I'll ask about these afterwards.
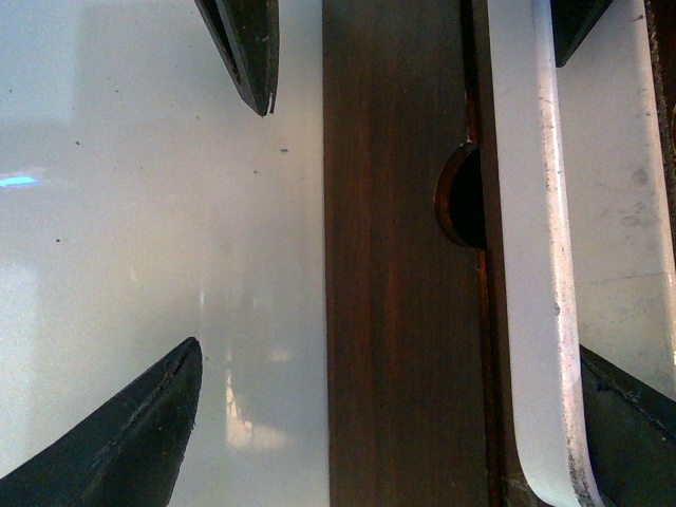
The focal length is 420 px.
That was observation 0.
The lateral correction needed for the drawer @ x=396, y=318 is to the right.
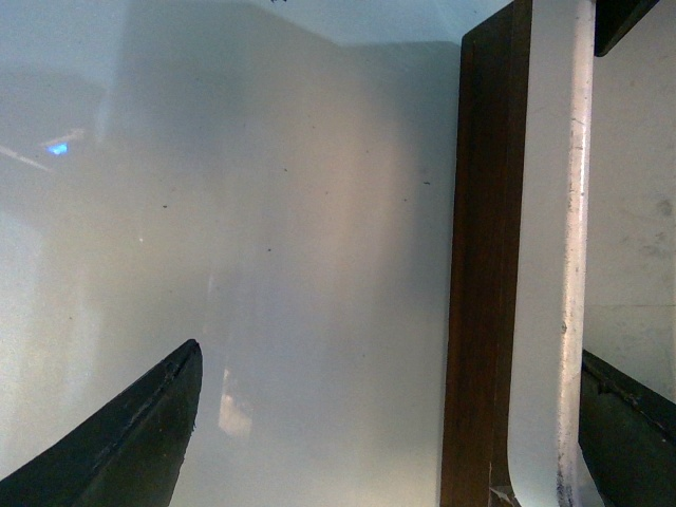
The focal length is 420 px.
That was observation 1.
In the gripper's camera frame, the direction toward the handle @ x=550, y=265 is up.
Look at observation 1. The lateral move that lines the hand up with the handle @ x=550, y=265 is 3.6cm right.
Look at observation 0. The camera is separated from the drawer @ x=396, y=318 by 18.2cm.
